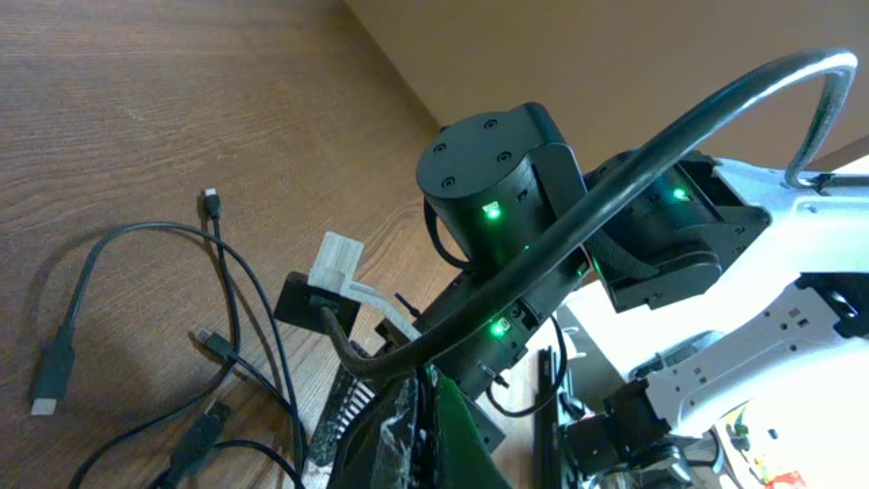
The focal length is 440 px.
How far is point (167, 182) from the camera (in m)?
0.32
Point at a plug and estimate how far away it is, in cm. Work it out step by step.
Location: (59, 355)
Opposite edges: (42, 415), (62, 343)
Size in pixels = sqrt((62 - 42)**2 + (415 - 343)**2) = 75 px
Real size ~ 3.3 cm
Depth = focal length * real size / size in pixels = 440 * 3.3 / 75 = 19.4 cm
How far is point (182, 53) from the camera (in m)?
0.41
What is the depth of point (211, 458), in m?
0.24
